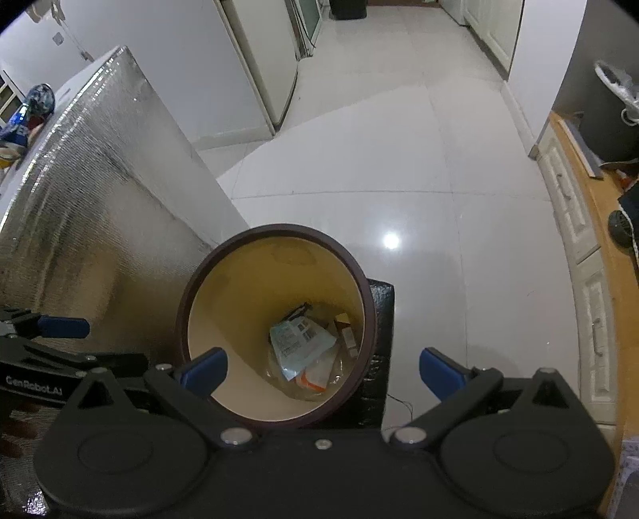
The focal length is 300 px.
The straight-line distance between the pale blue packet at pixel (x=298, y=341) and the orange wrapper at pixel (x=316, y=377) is 7.6 cm.
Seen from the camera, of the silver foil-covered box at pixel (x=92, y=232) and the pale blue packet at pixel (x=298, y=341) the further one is the pale blue packet.
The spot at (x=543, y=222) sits 81.5 cm from the camera.
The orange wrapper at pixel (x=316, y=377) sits 51.2 cm from the camera.
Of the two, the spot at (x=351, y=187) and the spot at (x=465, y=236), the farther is the spot at (x=351, y=187).
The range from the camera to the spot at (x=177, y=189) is 43.7 cm.
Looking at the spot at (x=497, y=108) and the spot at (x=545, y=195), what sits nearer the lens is the spot at (x=545, y=195).
